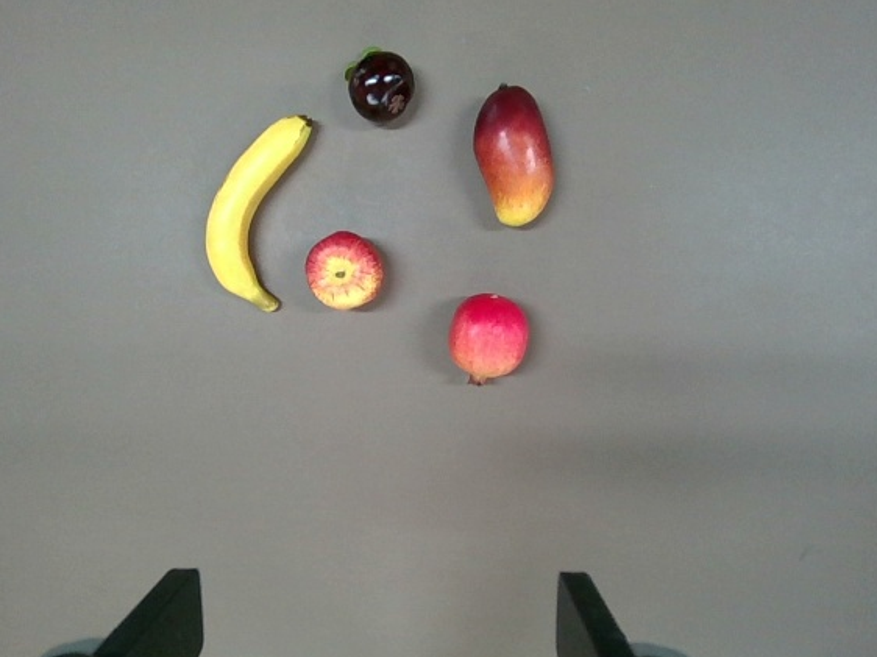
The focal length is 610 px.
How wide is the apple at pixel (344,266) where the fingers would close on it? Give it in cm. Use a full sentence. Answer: The apple at pixel (344,266) is roughly 7.1 centimeters across.
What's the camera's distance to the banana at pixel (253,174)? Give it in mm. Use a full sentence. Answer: The banana at pixel (253,174) sits 571 millimeters from the camera.
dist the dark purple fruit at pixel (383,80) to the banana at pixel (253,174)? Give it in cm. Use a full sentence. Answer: The actual distance between the dark purple fruit at pixel (383,80) and the banana at pixel (253,174) is close to 14.8 centimeters.
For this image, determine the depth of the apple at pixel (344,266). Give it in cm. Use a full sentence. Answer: The apple at pixel (344,266) lies at roughly 55.5 centimeters from the camera.
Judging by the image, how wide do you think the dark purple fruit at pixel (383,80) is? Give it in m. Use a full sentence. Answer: The real-world width of the dark purple fruit at pixel (383,80) is close to 0.061 meters.
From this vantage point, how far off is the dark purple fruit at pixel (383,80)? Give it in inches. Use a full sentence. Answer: Relative to the camera, the dark purple fruit at pixel (383,80) sits at a depth of 21.3 inches.
